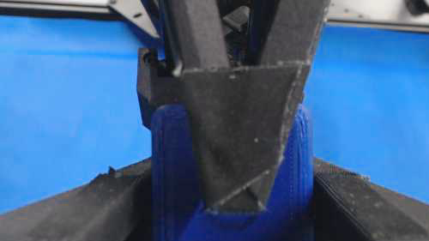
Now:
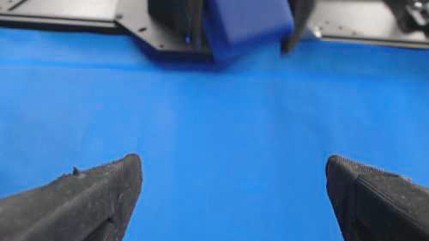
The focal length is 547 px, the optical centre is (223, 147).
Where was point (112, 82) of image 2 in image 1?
[107, 72]
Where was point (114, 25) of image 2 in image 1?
[108, 10]
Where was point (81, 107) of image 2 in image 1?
[74, 100]
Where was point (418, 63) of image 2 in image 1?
[427, 47]
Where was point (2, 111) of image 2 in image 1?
out of view
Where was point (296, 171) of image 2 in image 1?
hidden
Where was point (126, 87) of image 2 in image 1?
[121, 77]
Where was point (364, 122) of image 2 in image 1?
[371, 112]
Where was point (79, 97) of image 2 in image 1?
[72, 88]
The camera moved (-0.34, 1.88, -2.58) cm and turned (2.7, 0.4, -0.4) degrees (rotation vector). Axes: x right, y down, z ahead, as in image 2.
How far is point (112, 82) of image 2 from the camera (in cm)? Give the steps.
In image 1: (107, 72)
Lens distortion: small
With the camera's turn undone = (107, 72) rotated by (-2.7, -0.4, 0.4) degrees = (104, 97)
Disparity in y = 97 - 82 = 15 px
Pixels from centre = 97 - 147 = -50 px
Depth = (focal length × move down - pixels from centre × move ahead) / disparity = (547 × 1.88 - (-50) × (-2.58)) / 15 = (1028.36 - 129) / 15 = 899.36 / 15 = 60.0 cm
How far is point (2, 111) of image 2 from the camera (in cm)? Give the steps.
In image 1: out of view, so can't triangulate
Depth by eye ≈ 55.9 cm
